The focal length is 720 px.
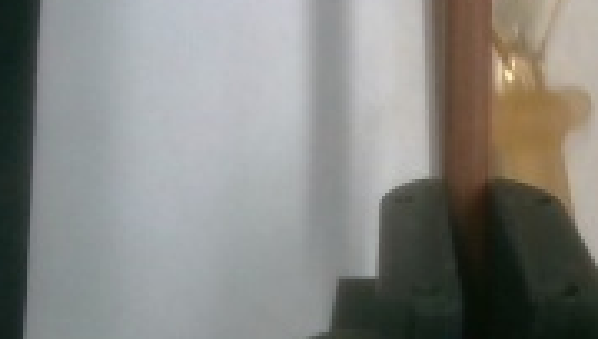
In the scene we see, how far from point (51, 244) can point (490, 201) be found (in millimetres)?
84

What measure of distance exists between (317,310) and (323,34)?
5.4cm

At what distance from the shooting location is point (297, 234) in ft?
0.468

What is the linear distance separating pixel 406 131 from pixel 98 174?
0.059 metres

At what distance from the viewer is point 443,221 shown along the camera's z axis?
0.091 meters

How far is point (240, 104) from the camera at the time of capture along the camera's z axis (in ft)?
0.462

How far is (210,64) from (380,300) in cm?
7.5

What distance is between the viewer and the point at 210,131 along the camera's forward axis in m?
0.141

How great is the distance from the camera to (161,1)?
0.457ft

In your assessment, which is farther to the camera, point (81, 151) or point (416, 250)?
point (81, 151)

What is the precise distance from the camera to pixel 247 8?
0.460 ft

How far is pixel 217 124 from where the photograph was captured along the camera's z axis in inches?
5.54

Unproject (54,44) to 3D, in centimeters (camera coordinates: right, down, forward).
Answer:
(-4.3, -2.2, 13.8)

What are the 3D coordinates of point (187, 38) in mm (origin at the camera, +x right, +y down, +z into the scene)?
(-20, -24, 140)

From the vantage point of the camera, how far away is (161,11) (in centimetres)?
13.9

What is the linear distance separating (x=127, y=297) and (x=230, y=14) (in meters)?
0.057

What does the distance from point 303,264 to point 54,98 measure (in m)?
0.055

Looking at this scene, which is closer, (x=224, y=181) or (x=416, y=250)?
(x=416, y=250)

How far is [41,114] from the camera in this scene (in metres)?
0.139

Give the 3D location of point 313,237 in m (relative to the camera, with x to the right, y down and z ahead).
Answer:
(0.003, 0.013, 0.143)

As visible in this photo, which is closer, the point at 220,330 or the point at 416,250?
the point at 416,250
